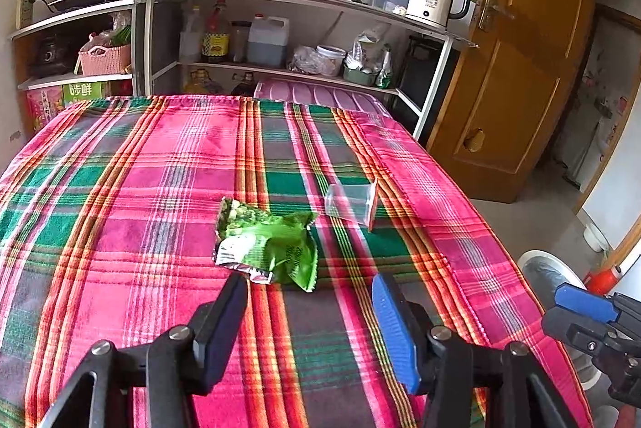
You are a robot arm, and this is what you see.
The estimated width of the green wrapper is 1.8 inches.
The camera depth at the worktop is 7.3 inches.
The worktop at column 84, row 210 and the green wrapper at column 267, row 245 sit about 6.6 inches from each other.
